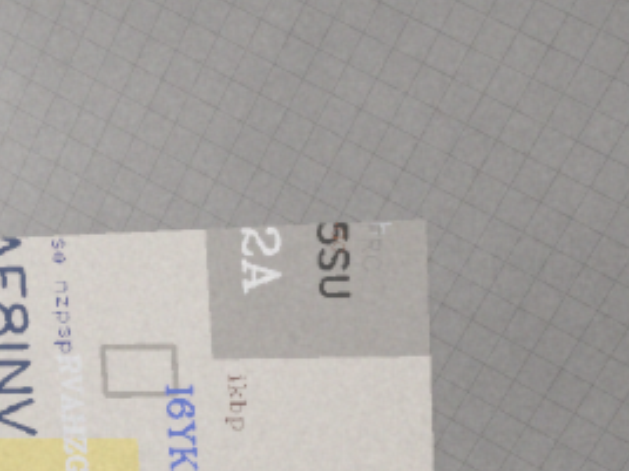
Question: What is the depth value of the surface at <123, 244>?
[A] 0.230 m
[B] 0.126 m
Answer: A

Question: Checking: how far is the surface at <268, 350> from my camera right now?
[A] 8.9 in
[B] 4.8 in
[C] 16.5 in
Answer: A

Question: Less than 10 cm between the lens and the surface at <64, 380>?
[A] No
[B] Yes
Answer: A

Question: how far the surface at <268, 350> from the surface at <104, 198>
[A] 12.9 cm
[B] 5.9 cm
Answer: B

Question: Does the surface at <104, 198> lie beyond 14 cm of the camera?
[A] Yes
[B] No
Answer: A

